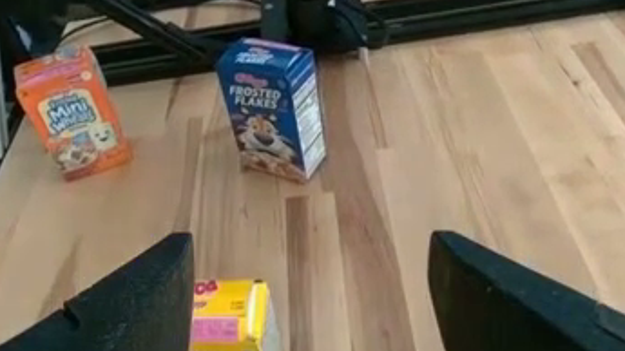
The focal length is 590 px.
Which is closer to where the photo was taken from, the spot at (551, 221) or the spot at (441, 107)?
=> the spot at (551, 221)
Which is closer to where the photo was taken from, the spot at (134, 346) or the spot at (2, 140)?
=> the spot at (134, 346)
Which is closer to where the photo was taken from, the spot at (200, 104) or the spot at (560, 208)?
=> the spot at (560, 208)
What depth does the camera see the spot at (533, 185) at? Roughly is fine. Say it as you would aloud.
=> five hundred fifteen millimetres
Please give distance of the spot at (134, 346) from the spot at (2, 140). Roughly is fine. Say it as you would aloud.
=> six hundred sixty-eight millimetres
